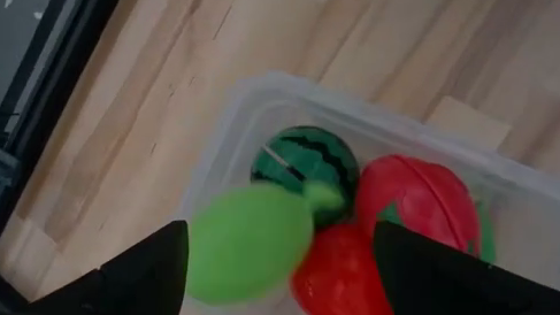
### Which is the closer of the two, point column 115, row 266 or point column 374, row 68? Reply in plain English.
Point column 115, row 266, by the look of it.

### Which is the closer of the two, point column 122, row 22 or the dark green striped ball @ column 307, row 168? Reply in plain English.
The dark green striped ball @ column 307, row 168, by the look of it.

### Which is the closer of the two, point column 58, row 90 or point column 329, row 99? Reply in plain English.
Point column 329, row 99, by the look of it.

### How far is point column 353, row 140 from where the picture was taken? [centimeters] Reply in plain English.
Looks like 24.9 cm.

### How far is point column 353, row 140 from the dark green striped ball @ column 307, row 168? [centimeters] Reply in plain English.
Around 6.9 cm.

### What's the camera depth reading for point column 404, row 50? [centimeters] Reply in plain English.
Close to 24.8 cm.

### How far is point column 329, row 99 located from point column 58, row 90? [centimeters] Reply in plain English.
Looks like 21.9 cm.

